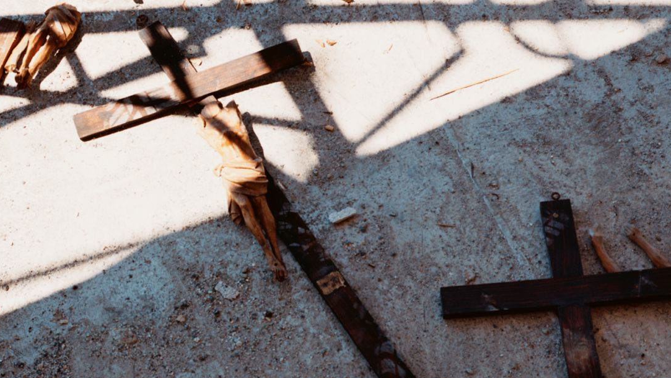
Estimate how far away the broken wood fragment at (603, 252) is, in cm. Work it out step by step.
Edge pixels: (590, 230), (613, 272)
Real span ~ 27.7 cm
Apparent span = sqrt((613 - 590)**2 + (272 - 230)**2) = 48 px
Focal length ~ 780 px
Depth = focal length * real span / apparent span = 780 * 27.7 / 48 = 450.1 cm
